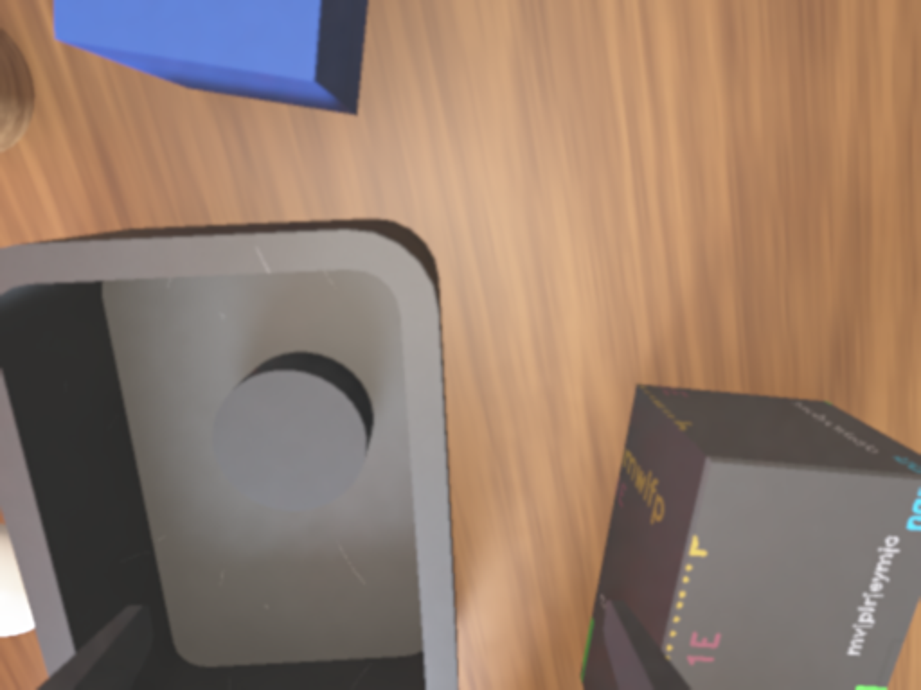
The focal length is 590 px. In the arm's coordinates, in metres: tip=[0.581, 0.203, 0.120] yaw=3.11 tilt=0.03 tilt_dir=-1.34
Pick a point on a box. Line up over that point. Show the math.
Box: pixel (761, 543)
Where the gripper would land: (403, 462)
Gap right in the image ≈ 0.078 m
Gap up in the image ≈ 0.003 m
Image right, in the arm's axes = (cos(yaw), sin(yaw)) = (cos(3.11), sin(3.11)) = (-1.000, 0.032)
Image up, in the arm's axes = (-sin(yaw), cos(yaw)) = (-0.032, -1.000)
Move = gap right · image right + gap up · image up = 0.078 · (-1.000, 0.032) + 0.003 · (-0.032, -1.000) = (-0.078, -0.001) m
New position = tip + move = (0.581, 0.203) + (-0.078, -0.001) = (0.503, 0.202) m
Length of the move = √((-0.078)² + (-0.001)²) = 0.078 m
Already lined up (within 0.02 m)? 0.078 ≥ 0.02, so no
